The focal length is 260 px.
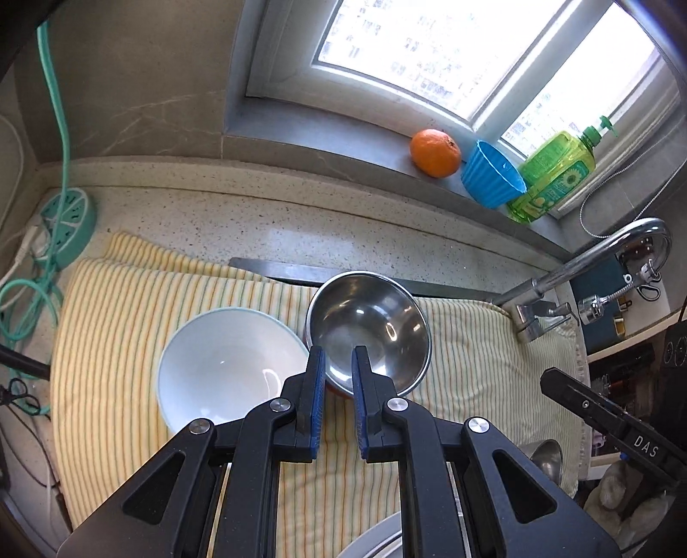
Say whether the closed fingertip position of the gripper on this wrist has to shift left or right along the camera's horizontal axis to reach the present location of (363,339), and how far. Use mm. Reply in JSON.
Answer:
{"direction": "right", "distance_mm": 22}

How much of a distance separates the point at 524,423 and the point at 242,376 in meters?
0.40

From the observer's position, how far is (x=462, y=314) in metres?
0.32

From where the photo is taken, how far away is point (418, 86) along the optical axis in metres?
0.32

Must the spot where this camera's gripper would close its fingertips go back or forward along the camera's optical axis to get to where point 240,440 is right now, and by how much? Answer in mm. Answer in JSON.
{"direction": "back", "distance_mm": 70}

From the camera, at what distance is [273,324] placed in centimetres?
17.7

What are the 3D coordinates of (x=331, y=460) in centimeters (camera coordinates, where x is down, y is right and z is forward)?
(15.6, -0.7, 19.5)

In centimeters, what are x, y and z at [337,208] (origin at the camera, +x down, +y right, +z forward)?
(-10.5, -0.2, 35.6)

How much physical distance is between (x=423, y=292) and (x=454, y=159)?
18.9 centimetres

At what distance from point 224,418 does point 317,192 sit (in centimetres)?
28.0

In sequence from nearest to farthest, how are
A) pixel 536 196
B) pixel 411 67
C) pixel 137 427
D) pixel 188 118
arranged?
1. pixel 137 427
2. pixel 188 118
3. pixel 411 67
4. pixel 536 196

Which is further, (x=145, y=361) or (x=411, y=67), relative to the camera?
(x=411, y=67)

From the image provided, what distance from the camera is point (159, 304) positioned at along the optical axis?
0.20 metres

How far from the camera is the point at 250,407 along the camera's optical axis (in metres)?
0.18

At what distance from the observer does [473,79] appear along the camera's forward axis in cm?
29.1

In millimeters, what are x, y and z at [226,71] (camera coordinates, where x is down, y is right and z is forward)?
(-206, -108, 175)

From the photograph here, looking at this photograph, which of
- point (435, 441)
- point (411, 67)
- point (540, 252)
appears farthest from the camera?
point (540, 252)

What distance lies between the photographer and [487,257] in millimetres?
454

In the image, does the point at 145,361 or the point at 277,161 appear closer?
the point at 145,361

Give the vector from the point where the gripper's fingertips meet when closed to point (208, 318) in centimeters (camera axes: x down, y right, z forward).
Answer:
(-1.1, -8.9, 3.3)

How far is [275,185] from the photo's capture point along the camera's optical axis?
1.019ft

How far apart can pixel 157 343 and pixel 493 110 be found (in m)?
0.56

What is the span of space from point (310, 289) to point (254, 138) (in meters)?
0.19

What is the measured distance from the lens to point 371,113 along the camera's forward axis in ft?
1.11

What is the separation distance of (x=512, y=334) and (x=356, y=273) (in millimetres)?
296

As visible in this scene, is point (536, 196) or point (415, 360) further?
point (536, 196)

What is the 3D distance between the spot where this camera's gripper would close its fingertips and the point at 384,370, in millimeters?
108
